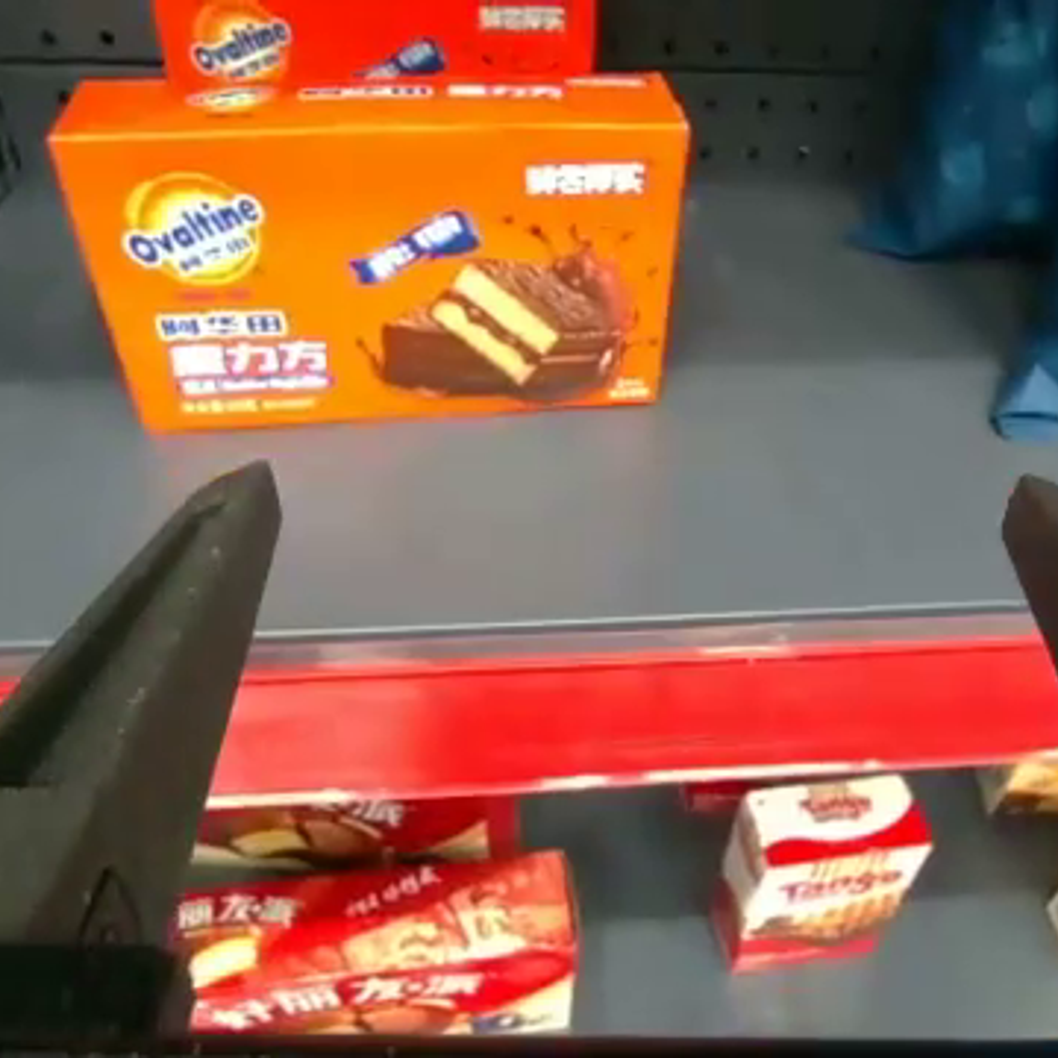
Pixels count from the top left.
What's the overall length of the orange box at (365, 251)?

~17.5 centimeters

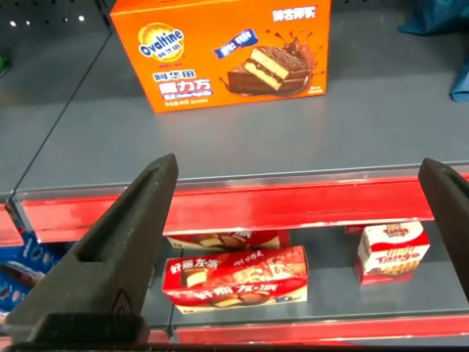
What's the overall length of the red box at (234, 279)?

~24.0 centimeters

